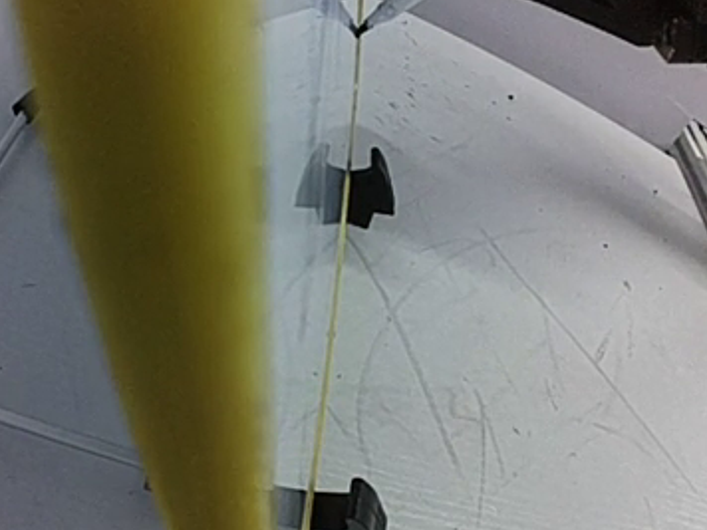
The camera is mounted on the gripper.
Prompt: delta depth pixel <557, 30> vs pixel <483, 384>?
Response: 26.1 centimeters

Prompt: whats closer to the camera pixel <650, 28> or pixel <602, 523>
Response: pixel <650, 28>

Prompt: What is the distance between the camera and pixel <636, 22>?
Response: 21.8 centimeters

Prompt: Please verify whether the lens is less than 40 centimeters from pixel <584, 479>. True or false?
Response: true

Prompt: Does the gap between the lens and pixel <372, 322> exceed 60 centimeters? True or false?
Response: false

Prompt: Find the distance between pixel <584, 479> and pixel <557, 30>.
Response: 40.0 centimeters

